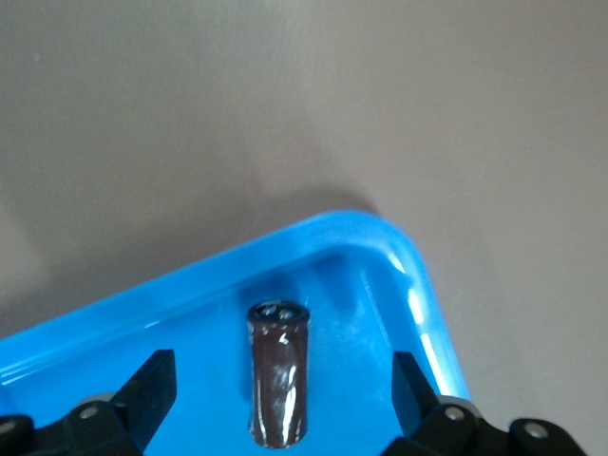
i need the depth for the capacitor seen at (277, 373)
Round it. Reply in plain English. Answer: Roughly 6 inches from the viewpoint.
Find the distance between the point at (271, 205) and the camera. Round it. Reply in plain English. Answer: Maybe 7 inches.
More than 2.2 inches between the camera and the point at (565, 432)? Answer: yes
